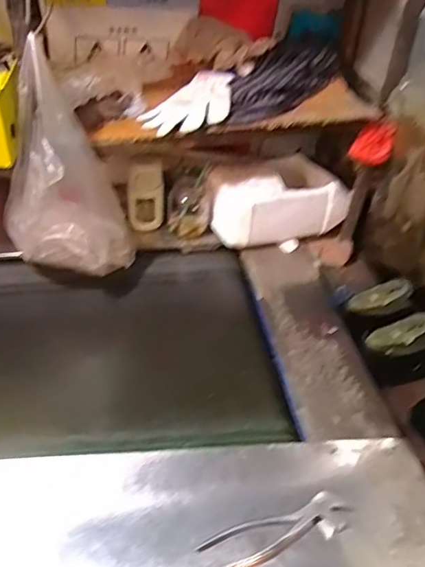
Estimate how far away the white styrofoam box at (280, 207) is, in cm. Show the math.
Endpoints: (211, 213), (350, 192)
True span ≈ 28.6 cm
Span in the image = √((350 - 211)² + (213 - 192)²) = 141 px
Focal length ≈ 500 px
Depth = focal length × true span / span in the image = 500 × 28.6 / 141 = 101.4 cm
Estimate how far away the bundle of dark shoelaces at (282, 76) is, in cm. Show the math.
Endpoints: (226, 123), (336, 51)
True span ≈ 23.6 cm
Span in the image = √((336 - 226)² + (123 - 51)²) = 131 px
Depth = focal length × true span / span in the image = 500 × 23.6 / 131 = 90.1 cm
